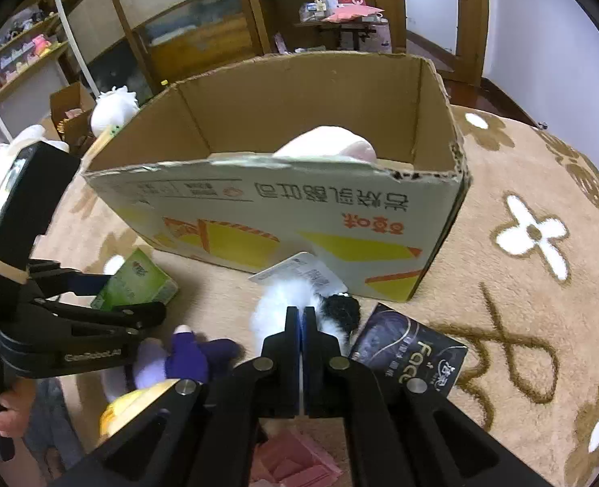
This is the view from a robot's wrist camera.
Out of the purple plush at (190, 358) and the spot at pixel (439, 180), which one is the farther away?
The purple plush at (190, 358).

What distance separates the paper tag at (295, 271) from the camera? In millimeters, please.
142 mm.

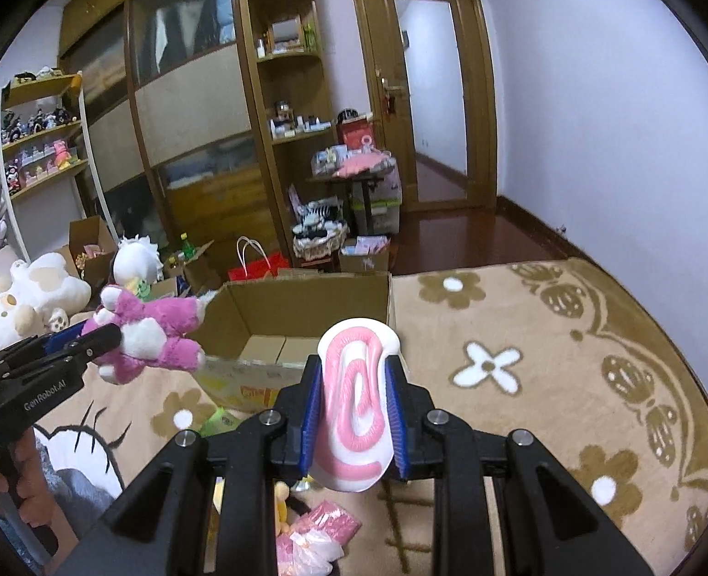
Out of the spot at pixel (143, 390) and the floral blanket at (538, 354), which one is the farther away?
The spot at pixel (143, 390).

What distance separates the spot at pixel (399, 198) from the camera? In millimeters, please.
1570 mm.

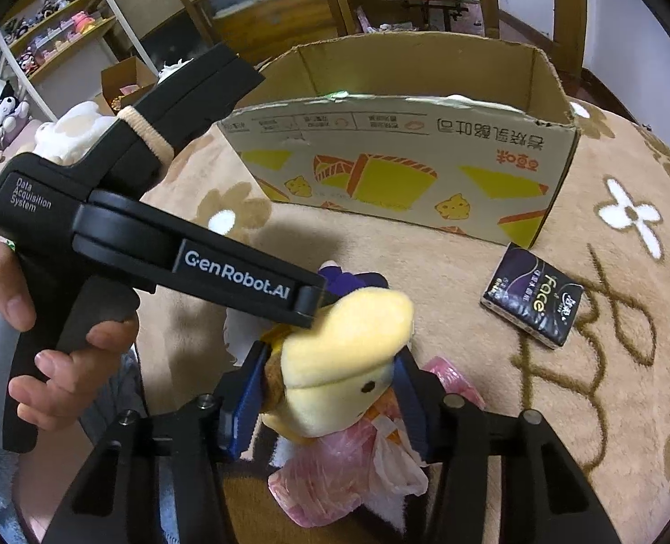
Out of the yellow plush at (345, 338) and the open cardboard box at (399, 158), which one is the farther away?
The open cardboard box.

What distance separates the pink plastic-wrapped packet at (327, 478) from the camera? In millimeters, please.
120 mm.

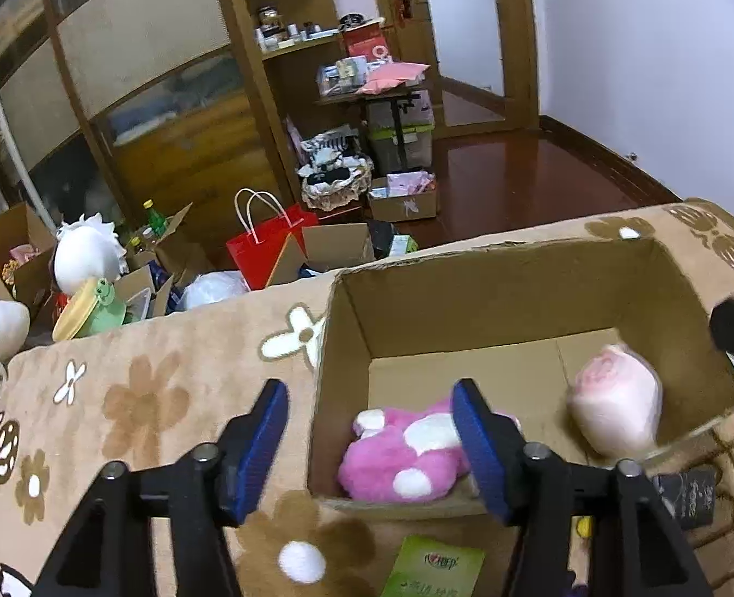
Out of the fluffy pink-and-white plush bear at (403, 456) and the spot at pixel (517, 261), which one is the farther away?
The spot at pixel (517, 261).

What distance separates the spot at pixel (224, 480) from the camera? In millimeters, please.
66 mm.

